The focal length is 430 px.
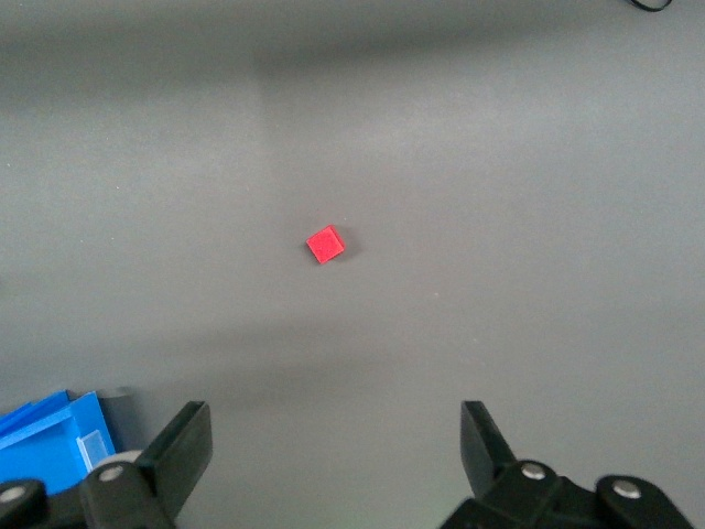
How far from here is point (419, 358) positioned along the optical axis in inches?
23.75

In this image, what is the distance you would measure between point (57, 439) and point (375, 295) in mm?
501

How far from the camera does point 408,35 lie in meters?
0.53

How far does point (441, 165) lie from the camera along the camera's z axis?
0.56 metres

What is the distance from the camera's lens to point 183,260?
1.925 ft

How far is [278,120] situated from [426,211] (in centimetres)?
22.8

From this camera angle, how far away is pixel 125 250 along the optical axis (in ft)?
1.92

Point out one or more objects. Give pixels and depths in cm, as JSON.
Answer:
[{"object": "red cube", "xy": [326, 244], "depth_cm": 57.0}]

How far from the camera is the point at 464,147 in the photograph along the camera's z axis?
0.55 m

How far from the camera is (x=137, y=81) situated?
548 mm

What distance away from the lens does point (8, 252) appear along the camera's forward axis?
1.936 feet

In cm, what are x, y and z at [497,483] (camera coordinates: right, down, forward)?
(3.5, 5.4, 10.5)

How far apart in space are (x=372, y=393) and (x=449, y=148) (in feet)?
1.17

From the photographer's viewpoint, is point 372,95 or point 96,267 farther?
point 96,267

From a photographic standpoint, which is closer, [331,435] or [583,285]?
[583,285]

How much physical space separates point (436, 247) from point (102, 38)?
0.51 m

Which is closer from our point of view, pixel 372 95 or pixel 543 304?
pixel 372 95

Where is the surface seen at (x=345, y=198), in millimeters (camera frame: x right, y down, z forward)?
(-13, -89, 568)
